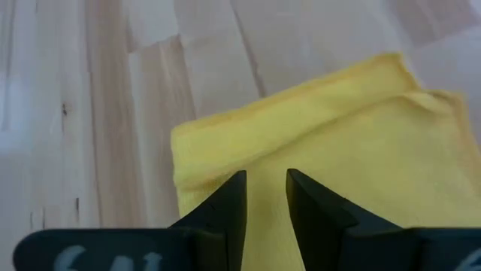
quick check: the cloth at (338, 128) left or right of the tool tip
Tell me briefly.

The cloth at (338, 128) is positioned to the gripper's right.

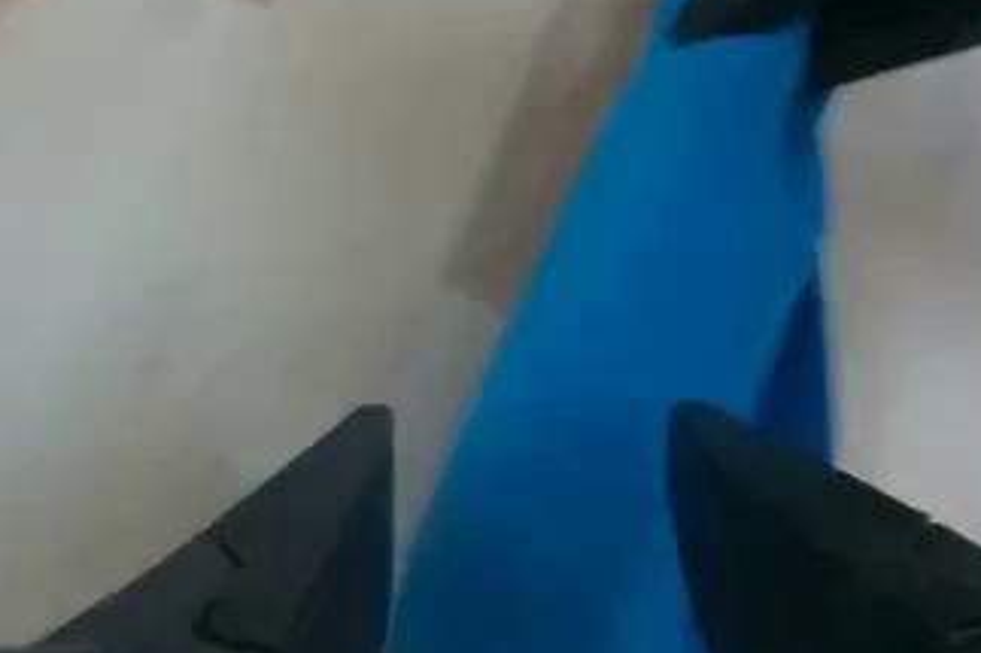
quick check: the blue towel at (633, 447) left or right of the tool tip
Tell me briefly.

The blue towel at (633, 447) is positioned to the gripper's right.

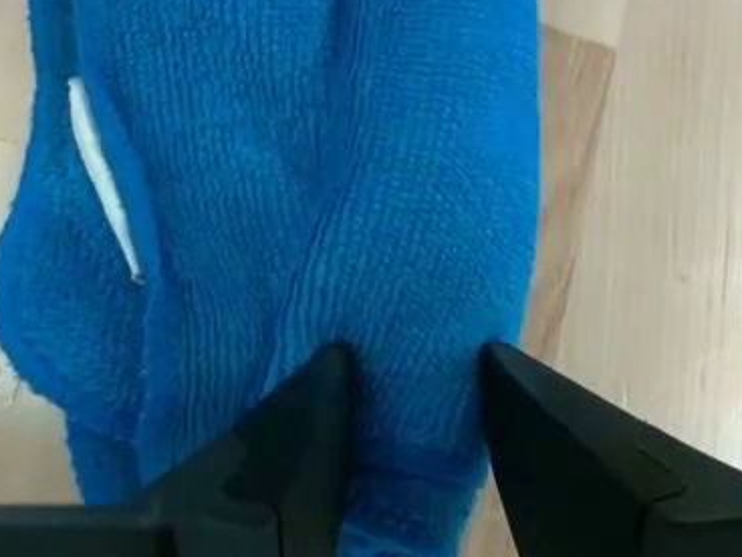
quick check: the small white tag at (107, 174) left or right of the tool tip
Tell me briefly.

The small white tag at (107, 174) is positioned to the gripper's left.

